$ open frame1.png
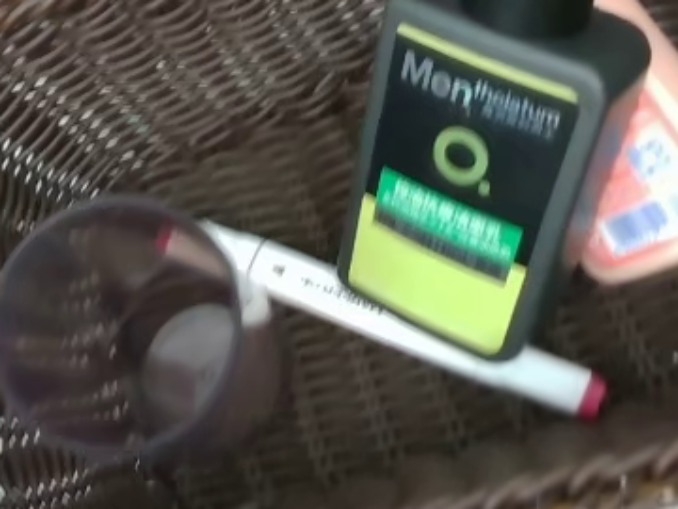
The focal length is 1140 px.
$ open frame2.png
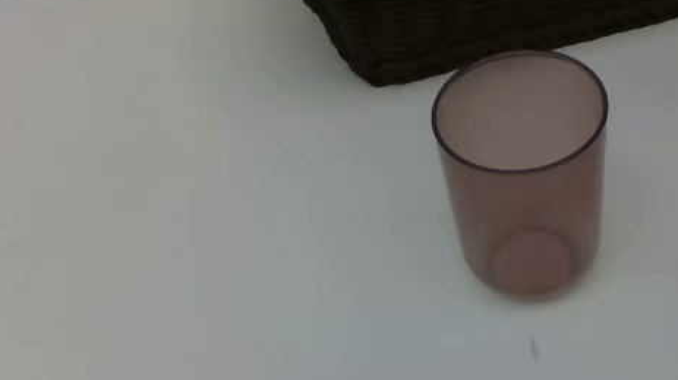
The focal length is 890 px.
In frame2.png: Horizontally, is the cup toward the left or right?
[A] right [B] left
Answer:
A
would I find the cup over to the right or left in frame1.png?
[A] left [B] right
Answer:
A
